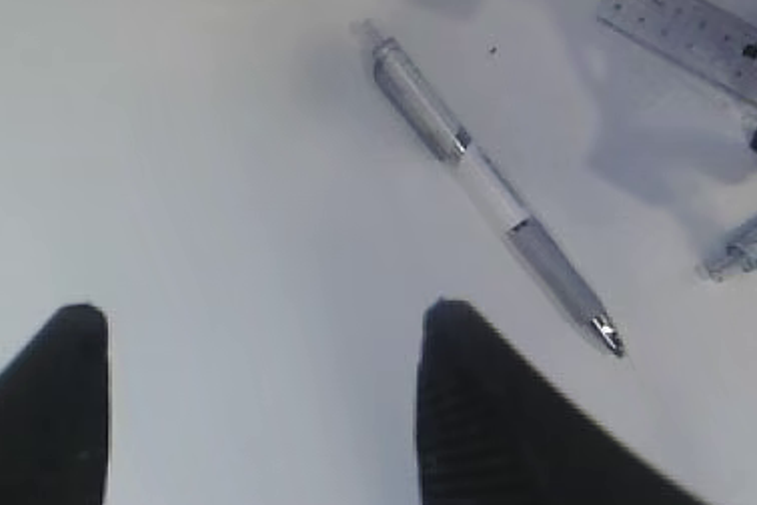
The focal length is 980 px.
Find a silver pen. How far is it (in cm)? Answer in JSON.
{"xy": [397, 77], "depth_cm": 36.8}
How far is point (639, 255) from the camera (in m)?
0.355
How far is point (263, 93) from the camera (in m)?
0.375
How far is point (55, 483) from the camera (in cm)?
9.1
